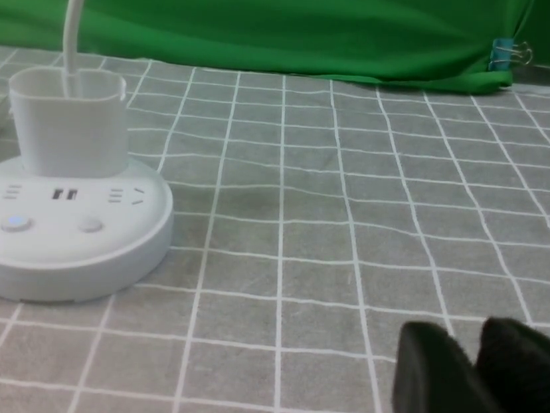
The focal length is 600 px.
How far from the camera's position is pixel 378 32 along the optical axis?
619mm

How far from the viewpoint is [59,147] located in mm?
375

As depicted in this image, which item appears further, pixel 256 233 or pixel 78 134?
pixel 256 233

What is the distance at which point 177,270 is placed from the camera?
36.6cm

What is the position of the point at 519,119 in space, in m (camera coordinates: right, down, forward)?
(0.234, -0.084, 0.595)

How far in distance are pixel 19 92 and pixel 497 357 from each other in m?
0.332

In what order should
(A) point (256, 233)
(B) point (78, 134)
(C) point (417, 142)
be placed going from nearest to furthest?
(B) point (78, 134) → (A) point (256, 233) → (C) point (417, 142)

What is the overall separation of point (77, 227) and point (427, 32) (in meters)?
0.426

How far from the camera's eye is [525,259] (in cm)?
41.2

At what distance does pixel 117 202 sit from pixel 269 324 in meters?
0.122

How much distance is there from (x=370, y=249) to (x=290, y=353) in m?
0.110

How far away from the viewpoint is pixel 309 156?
496mm

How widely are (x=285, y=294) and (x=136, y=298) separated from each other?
0.287 feet

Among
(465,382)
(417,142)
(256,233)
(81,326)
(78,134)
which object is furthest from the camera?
(417,142)

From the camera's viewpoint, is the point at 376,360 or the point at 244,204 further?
the point at 244,204

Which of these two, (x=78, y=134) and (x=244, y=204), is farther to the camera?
(x=244, y=204)

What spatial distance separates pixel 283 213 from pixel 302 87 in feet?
0.741

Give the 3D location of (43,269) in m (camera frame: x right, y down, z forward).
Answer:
(-0.125, 0.034, 0.319)

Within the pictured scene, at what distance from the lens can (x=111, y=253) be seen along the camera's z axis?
33.4 cm

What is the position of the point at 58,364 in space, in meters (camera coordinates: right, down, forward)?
(-0.109, 0.079, 0.299)

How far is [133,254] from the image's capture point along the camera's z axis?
34.1 cm

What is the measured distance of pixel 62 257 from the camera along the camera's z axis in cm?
32.5

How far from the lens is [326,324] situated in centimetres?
34.2
